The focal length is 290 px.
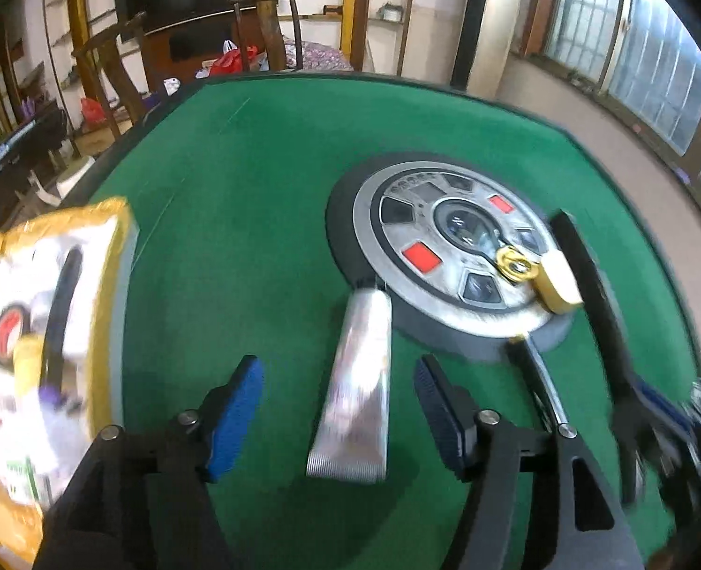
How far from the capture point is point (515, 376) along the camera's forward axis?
15.1cm

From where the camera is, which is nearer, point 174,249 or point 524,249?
point 174,249

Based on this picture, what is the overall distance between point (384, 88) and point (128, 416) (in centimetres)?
53.2

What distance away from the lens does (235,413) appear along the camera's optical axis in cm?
8.1

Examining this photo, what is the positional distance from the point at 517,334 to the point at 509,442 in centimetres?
12.1

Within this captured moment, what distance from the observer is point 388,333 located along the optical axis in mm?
146

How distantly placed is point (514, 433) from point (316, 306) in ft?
0.416

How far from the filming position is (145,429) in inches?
4.50

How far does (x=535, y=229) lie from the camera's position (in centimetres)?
22.8

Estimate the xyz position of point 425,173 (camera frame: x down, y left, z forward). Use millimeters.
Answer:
(-105, -71, 254)

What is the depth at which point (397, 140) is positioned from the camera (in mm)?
290

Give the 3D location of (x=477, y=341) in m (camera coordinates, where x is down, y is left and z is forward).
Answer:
(0.034, -0.077, 0.161)

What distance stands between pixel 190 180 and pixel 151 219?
0.183 feet

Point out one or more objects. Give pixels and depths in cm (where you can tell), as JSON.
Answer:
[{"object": "tape roll", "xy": [5, 329]}, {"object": "yellow tray", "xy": [105, 289]}, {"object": "silver tube", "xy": [355, 390], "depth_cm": 12.4}]

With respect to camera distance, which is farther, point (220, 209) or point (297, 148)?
point (297, 148)

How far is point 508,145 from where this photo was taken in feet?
1.091

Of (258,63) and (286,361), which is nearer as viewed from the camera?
(286,361)

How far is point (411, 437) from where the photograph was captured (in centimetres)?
13.0
